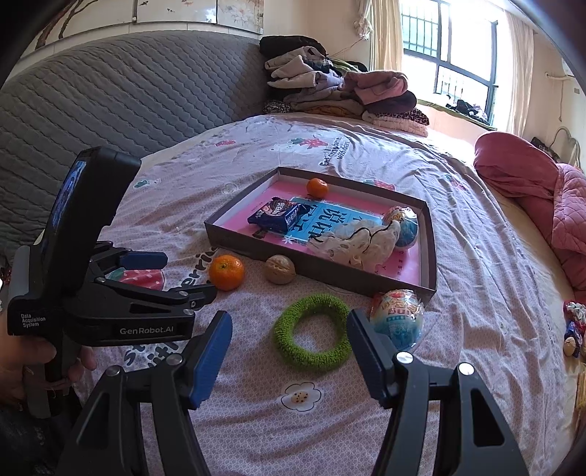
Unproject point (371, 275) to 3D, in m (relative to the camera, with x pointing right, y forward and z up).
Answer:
(0.082, 0.220, -0.019)

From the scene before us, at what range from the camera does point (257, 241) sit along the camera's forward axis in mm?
261

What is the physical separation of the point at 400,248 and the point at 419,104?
8.934 ft

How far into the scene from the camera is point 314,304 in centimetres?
20.6

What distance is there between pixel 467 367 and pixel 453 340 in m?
0.169

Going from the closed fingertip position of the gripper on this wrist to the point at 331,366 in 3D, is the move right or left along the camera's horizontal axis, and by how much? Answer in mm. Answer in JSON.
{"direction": "right", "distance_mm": 32}

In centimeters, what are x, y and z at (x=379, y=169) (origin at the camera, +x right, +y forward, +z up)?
(22.2, 50.2, 21.8)

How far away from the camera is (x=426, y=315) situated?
0.703 ft

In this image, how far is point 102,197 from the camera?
0.250 ft

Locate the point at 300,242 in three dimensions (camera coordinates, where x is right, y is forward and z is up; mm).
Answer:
(12, 298, 18)

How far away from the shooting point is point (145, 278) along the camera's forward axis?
240 millimetres

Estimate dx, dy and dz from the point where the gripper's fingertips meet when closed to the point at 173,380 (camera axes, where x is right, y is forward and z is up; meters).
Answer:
(-0.042, -0.067, -0.007)

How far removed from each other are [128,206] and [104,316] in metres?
0.406

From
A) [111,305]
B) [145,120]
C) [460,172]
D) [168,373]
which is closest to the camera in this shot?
[168,373]

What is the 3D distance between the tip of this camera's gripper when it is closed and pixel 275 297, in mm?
104

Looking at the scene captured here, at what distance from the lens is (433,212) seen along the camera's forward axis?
1.222 ft

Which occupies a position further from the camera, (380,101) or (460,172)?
(380,101)

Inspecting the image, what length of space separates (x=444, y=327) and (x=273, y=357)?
19.0 cm

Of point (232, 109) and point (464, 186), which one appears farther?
point (232, 109)

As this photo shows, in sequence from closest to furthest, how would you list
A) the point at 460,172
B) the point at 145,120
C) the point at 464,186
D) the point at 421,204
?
the point at 421,204 → the point at 464,186 → the point at 460,172 → the point at 145,120

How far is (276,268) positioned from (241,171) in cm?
33.0

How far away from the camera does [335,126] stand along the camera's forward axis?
2.609 ft

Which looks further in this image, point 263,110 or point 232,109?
point 263,110

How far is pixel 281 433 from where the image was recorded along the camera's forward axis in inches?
5.43

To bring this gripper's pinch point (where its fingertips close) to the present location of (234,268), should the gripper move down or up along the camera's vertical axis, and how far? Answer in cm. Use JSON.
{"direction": "up", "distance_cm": 2.4}

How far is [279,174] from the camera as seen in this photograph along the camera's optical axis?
0.440 metres

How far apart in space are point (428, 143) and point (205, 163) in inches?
36.33
